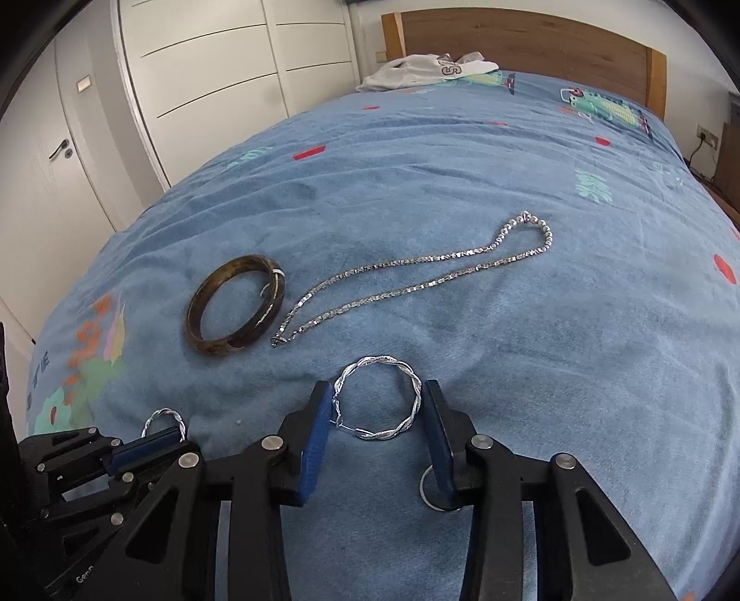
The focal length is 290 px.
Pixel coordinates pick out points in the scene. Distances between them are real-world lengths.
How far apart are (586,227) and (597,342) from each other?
112mm

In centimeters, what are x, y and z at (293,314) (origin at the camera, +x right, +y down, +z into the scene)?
(-4.5, 0.0, 15.0)

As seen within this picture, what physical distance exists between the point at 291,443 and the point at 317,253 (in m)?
0.13

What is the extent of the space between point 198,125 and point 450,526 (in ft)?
4.21

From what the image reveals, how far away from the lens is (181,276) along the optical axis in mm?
197

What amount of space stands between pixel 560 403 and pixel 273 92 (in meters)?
1.50

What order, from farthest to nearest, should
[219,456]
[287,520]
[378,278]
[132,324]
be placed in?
[132,324], [378,278], [219,456], [287,520]

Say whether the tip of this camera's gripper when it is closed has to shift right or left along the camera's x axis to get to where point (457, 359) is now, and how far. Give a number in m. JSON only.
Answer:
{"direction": "right", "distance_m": 0.033}

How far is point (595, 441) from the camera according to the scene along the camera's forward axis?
0.08 metres

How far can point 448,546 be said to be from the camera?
7.1 centimetres

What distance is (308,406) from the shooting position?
0.318 feet

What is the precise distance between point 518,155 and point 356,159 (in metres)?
0.19

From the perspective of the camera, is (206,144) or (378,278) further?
(206,144)

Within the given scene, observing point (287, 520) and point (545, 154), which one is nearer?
point (287, 520)

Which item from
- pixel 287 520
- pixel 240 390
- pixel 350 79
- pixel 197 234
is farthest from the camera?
pixel 350 79

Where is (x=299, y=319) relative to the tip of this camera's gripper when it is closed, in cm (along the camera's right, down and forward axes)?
(-4.2, -3.4, 1.8)

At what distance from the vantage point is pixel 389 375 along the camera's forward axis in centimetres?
11.8

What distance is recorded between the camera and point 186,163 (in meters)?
0.80

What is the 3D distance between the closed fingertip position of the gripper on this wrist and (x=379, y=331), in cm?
2.9

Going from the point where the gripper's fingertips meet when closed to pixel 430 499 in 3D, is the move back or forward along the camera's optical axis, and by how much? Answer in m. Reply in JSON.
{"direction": "back", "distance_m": 0.046}

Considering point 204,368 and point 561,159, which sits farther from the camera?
point 561,159

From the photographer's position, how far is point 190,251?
0.720 ft

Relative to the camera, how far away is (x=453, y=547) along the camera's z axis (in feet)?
0.23

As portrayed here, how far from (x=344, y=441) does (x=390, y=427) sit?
0.061 feet

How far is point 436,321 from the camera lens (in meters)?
0.13

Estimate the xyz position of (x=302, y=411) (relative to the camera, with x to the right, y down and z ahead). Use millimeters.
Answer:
(-26, 34, 94)

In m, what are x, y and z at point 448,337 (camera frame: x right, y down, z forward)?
(0.032, 0.010, 0.125)
